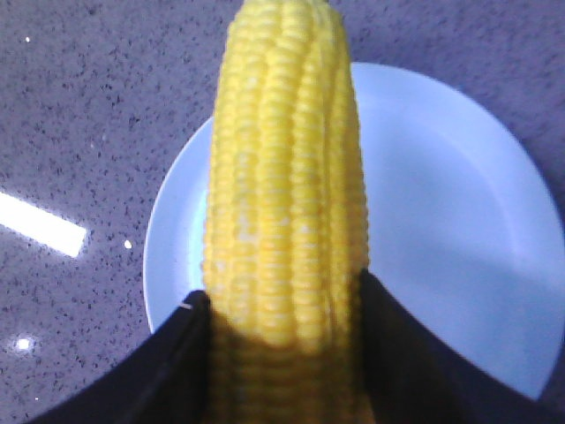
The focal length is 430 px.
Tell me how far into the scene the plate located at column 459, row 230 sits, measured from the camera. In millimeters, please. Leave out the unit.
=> 192
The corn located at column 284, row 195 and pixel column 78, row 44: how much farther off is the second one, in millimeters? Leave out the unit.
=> 188
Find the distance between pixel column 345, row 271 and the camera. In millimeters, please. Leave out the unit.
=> 107
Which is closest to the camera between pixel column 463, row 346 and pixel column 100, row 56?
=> pixel column 463, row 346
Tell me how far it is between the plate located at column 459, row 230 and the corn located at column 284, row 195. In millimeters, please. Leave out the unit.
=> 118
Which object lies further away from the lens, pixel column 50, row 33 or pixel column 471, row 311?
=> pixel column 50, row 33
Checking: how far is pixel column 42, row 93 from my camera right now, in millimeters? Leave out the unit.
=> 293
